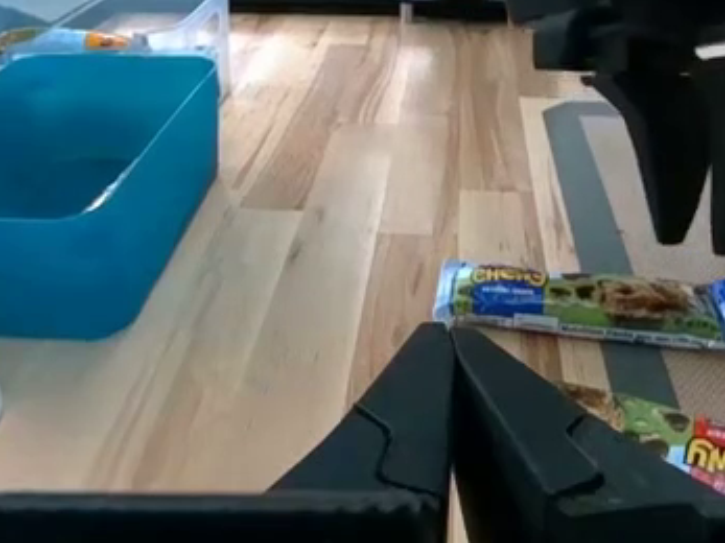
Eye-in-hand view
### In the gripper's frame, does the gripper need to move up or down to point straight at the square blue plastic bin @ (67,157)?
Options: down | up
down

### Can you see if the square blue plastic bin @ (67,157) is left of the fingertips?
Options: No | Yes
Yes

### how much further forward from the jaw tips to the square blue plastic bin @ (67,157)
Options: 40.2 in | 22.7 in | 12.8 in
12.8 in

